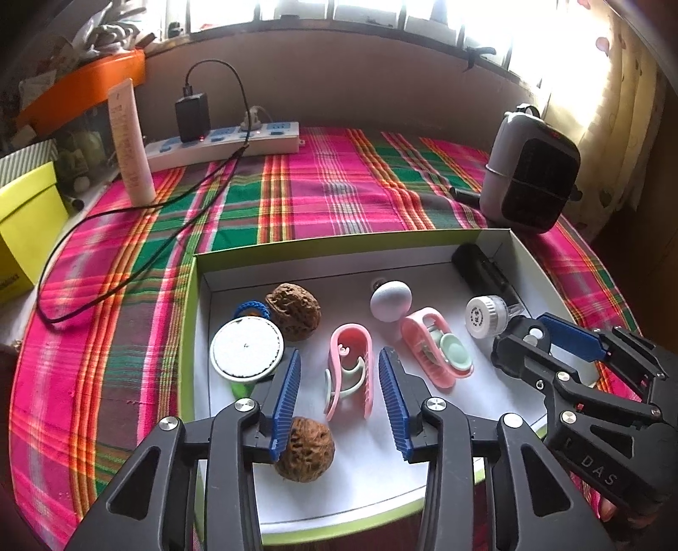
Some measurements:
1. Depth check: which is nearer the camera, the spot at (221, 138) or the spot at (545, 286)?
the spot at (545, 286)
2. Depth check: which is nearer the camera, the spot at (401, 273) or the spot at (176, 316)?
the spot at (176, 316)
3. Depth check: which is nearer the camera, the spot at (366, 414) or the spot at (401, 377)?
the spot at (401, 377)
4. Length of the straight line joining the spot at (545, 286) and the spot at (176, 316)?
about 26.8 centimeters
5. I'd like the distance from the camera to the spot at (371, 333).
about 15.4 centimeters
